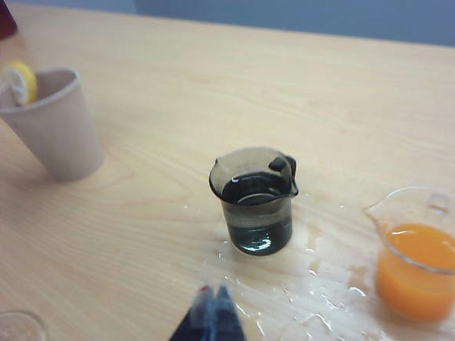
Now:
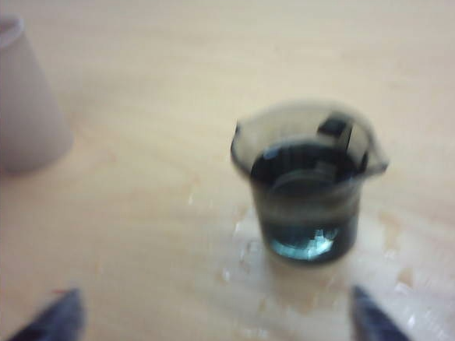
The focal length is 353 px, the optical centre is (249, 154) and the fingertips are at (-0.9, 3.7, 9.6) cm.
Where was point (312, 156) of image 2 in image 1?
[265, 183]
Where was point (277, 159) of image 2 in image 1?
[242, 185]
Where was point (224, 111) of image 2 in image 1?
[217, 141]
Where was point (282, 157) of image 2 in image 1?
[245, 184]
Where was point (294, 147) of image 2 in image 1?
[253, 177]
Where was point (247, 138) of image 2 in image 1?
[222, 169]
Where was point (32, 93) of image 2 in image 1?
[80, 124]
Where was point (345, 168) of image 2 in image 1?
[282, 192]
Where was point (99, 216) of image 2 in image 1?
[121, 216]
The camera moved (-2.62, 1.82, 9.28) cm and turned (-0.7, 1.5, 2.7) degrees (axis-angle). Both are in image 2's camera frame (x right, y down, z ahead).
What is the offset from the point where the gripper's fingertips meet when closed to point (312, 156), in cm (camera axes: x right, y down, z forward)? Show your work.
In image 1: (265, 183)
Lens distortion: small
Without the rotation = (265, 183) rotated by (0.7, -1.5, -2.7) degrees = (257, 178)
Disparity in x = 257 - 312 = -55 px
Pixels from centre = 257 - 249 = 8 px
Depth = (focal length * move right - pixels from centre * move ahead) / disparity = (353 * (-2.62) - 8 * 9.28) / (-55) = (-924.86 - 74.24) / (-55) = -999.1 / (-55) = 18.2 cm
Right of the camera = (x - centre x) * depth / focal length = (312 - 249) * 18.2 / 353 = 3.2 cm
Down from the camera = (y - centre y) * depth / focal length = (156 - 154) * 18.2 / 353 = 0.1 cm
Offset = (right, down, depth) - fingertips = (3.2, 0.1, 18.2) - (-0.9, 3.7, 9.6) = (4.1, -3.6, 8.6) cm
Between the fingers? no
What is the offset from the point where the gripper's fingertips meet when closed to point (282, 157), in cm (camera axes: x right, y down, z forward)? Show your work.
In image 1: (245, 184)
Lens distortion: small
Without the rotation = (245, 184) rotated by (0.7, -1.5, -2.7) degrees = (237, 180)
Disparity in x = 237 - 282 = -45 px
Pixels from centre = 237 - 249 = -12 px
Depth = (focal length * move right - pixels from centre * move ahead) / disparity = (353 * (-2.62) - (-12) * 9.28) / (-45) = (-924.86 - (-111.36)) / (-45) = -813.5 / (-45) = 18.1 cm
Right of the camera = (x - centre x) * depth / focal length = (282 - 249) * 18.1 / 353 = 1.7 cm
Down from the camera = (y - centre y) * depth / focal length = (157 - 154) * 18.1 / 353 = 0.2 cm
Offset = (right, down, depth) - fingertips = (1.7, 0.2, 18.1) - (-0.9, 3.7, 9.6) = (2.6, -3.5, 8.5) cm
Between the fingers? no
